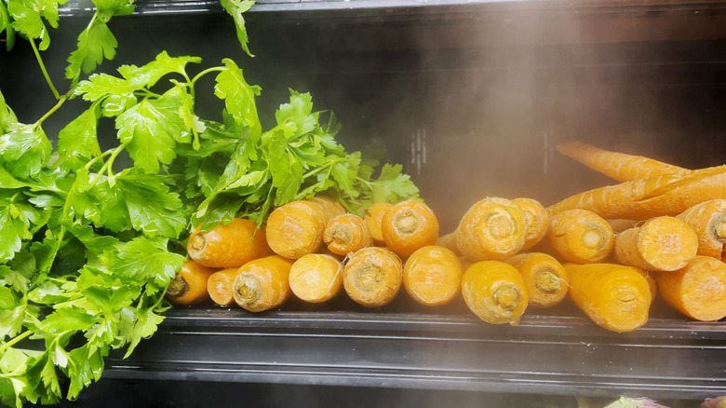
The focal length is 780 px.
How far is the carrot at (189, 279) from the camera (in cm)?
51.7
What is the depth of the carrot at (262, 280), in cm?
49.6
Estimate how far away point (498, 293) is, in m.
0.463
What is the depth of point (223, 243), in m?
0.513
